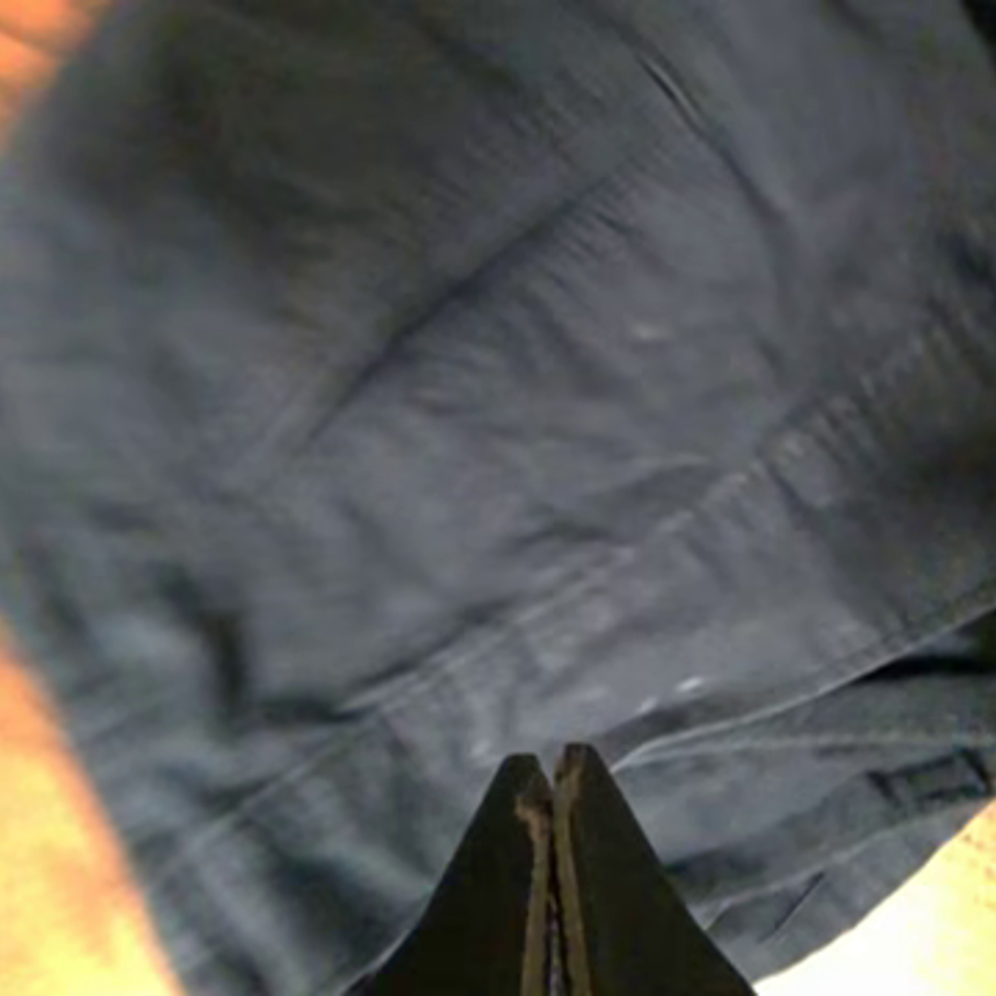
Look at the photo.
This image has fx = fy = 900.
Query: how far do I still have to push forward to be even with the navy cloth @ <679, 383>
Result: Approximately 10.0 cm.
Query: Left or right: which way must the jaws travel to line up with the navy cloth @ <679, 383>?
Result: Right.
